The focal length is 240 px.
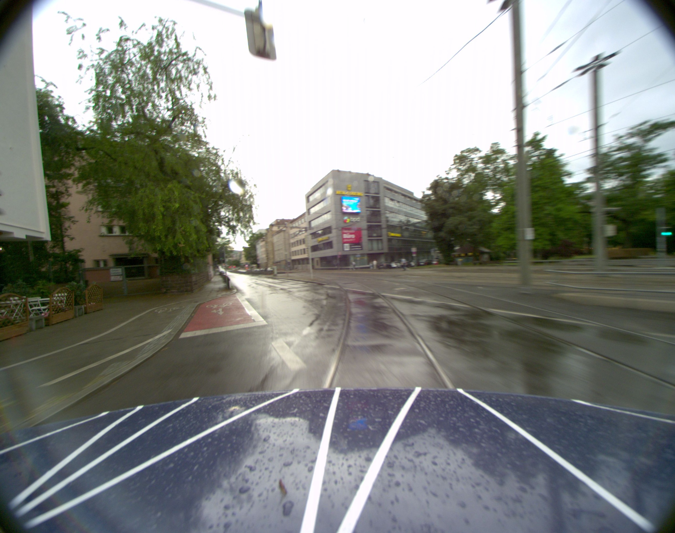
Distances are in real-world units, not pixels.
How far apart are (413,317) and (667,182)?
137 feet

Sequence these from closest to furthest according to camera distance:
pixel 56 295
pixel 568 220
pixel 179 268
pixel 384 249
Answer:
pixel 56 295, pixel 179 268, pixel 568 220, pixel 384 249

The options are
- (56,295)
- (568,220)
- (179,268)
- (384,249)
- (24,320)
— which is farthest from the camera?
(384,249)

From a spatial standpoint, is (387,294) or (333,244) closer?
(387,294)

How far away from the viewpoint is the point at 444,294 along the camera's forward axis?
1111cm

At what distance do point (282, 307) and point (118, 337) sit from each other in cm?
493

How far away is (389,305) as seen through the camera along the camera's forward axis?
906 cm

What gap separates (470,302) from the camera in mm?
8922

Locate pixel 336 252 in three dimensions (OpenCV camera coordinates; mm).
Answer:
(-380, -3327, 46175)

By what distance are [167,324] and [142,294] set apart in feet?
40.8

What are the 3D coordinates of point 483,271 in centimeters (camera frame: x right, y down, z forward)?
(1506, 24, 2463)

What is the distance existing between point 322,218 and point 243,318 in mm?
46731

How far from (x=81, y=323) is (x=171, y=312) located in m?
2.70

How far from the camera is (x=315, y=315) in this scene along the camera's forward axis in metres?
7.94

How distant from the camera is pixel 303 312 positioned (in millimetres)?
8609

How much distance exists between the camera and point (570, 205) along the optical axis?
969 inches

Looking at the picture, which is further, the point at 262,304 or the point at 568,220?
the point at 568,220

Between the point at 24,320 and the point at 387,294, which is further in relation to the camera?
the point at 387,294

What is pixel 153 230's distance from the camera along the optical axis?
13.6 metres

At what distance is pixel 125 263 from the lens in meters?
30.9

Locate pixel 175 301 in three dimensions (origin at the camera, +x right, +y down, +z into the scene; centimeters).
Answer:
(-920, 182, 1334)

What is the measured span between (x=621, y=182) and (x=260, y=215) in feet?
112

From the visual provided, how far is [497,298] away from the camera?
9519mm
